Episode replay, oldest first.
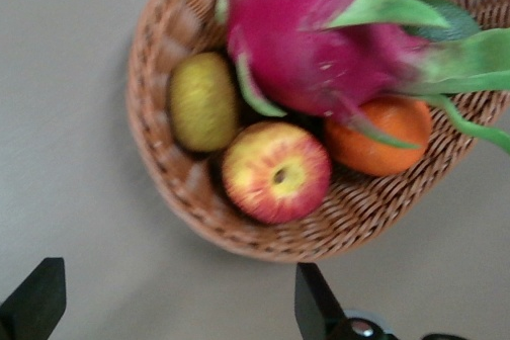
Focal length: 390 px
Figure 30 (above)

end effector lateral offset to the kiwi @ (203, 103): 9 mm right.
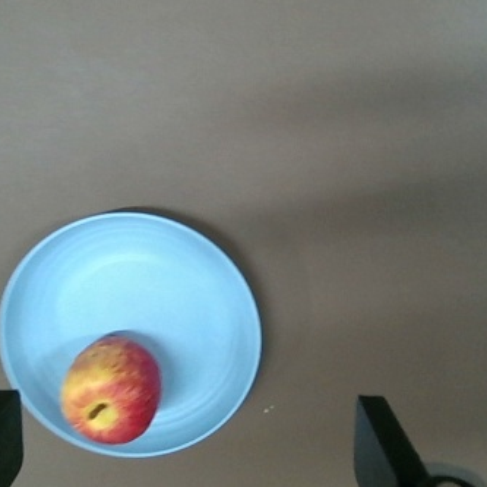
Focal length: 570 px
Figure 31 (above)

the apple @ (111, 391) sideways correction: 70 mm left.
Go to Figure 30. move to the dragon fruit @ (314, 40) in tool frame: 72 mm right / 110 mm up / 67 mm forward.
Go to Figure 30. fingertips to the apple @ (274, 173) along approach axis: 99 mm.
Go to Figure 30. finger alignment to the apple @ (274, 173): 56 mm right / 29 mm up.
